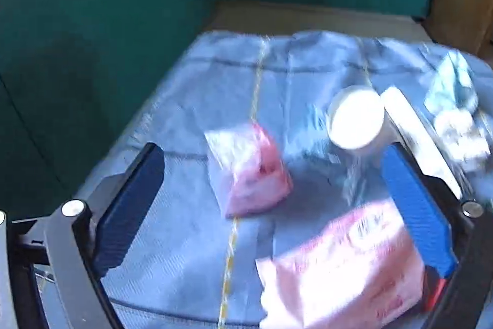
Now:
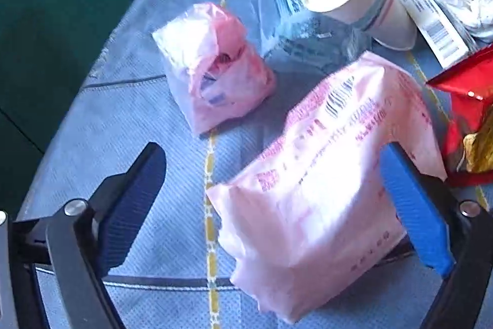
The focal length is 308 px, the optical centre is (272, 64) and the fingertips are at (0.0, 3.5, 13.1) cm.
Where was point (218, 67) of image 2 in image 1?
[256, 176]
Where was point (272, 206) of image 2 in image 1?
[300, 284]
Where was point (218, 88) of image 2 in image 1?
[252, 190]
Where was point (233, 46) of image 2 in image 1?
[270, 164]
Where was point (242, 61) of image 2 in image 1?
[274, 174]
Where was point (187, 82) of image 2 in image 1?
[231, 184]
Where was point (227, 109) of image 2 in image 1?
[252, 203]
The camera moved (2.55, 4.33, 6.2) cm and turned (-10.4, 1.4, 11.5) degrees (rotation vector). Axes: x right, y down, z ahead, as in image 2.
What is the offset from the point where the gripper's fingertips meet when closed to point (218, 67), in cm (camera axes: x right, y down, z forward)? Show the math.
Same point in image 1: (256, 176)
Lens distortion: too large to triangulate
Depth by eye ≈ 16.9 cm
Right of the camera = (x - centre x) · depth / focal length = (218 - 272) · 16.9 / 308 = -3.0 cm
Down from the camera = (y - centre y) · depth / focal length = (67 - 64) · 16.9 / 308 = 0.2 cm
From the fingertips = (right, down, depth) - fingertips = (-3.0, 0.2, 16.9) - (0.0, 3.5, 13.1) = (-3.0, -3.3, 3.8) cm
Is that point where the fingertips would close? no
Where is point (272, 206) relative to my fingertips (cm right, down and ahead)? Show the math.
Same point in image 1: (300, 284)
Lens distortion: too large to triangulate
Depth by eye ≈ 11.4 cm
Right of the camera ≈ 0.0 cm
Down from the camera ≈ 5.7 cm
From the fingertips = (right, down, depth) - fingertips = (0.0, 5.7, 11.4) - (0.0, 3.5, 13.1) = (0.0, 2.2, -1.7) cm
Is that point where the fingertips would close? maybe
